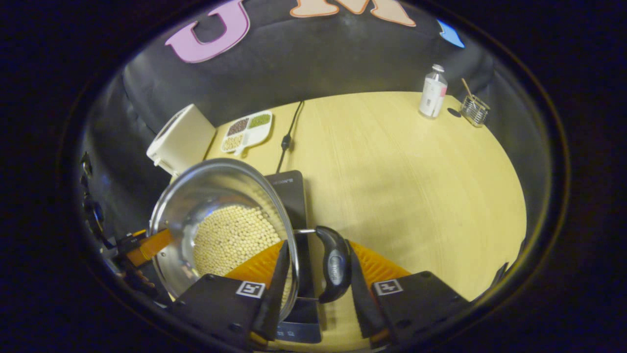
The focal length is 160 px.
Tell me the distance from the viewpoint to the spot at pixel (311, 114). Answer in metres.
About 0.397 m.

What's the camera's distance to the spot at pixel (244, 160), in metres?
Its depth is about 0.352 m.

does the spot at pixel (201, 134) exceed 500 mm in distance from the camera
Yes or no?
No

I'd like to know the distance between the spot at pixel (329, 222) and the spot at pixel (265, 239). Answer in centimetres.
It's about 11.2 cm.

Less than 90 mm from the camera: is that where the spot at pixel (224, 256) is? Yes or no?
No

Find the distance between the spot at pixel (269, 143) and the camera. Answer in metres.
Maybe 0.364 m.

